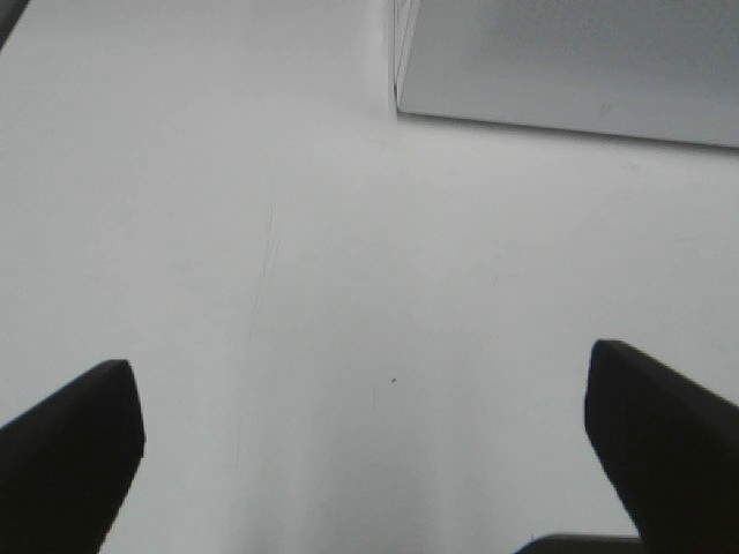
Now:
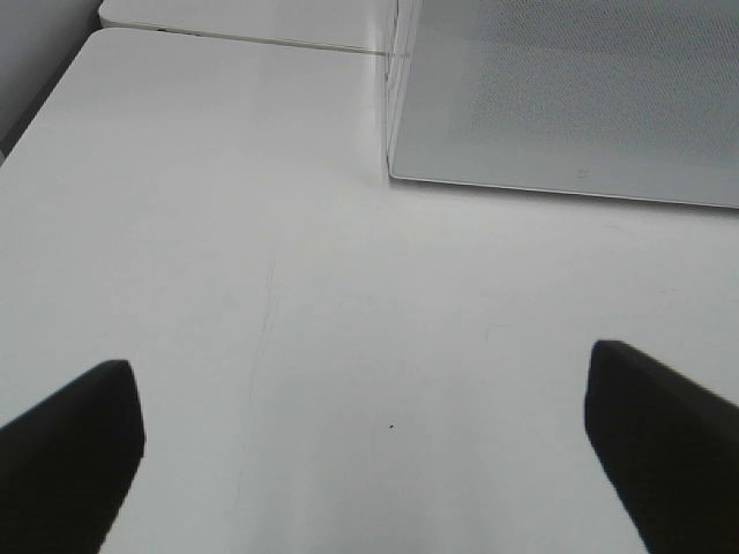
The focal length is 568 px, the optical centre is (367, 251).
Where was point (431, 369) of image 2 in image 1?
[435, 322]
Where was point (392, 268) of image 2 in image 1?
[396, 211]
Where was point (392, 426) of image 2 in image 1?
[394, 380]
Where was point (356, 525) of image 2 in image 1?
[354, 481]
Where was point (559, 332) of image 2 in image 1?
[572, 285]
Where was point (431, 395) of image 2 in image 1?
[434, 348]
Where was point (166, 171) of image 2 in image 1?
[154, 97]
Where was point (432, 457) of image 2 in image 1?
[433, 413]
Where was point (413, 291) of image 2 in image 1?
[419, 237]
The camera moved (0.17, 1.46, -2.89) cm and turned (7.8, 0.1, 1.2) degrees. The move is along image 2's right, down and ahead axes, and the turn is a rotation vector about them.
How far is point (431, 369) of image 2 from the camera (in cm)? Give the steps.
Match in image 1: (435, 322)
Lens distortion: small
With the camera's turn undone = (435, 322) rotated by (-7.8, -0.1, -1.2) degrees = (438, 401)
Disparity in y = 401 - 369 = 32 px
Pixels from centre = 401 - 251 = 150 px
Depth = (focal length * move down - pixels from centre * move ahead) / disparity = (568 * 1.46 - 150 * (-2.89)) / 32 = (829.28 - (-433.5)) / 32 = 1262.78 / 32 = 39.5 cm
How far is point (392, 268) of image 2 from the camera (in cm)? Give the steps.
Match in image 1: (396, 211)
Lens distortion: small
With the camera's turn undone = (396, 211) rotated by (-7.8, -0.1, -1.2) degrees = (395, 288)
Disparity in y = 288 - 268 = 20 px
Pixels from centre = 288 - 251 = 37 px
Depth = (focal length * move down - pixels from centre * move ahead) / disparity = (568 * 1.46 - 37 * (-2.89)) / 20 = (829.28 - (-106.93)) / 20 = 936.21 / 20 = 46.8 cm
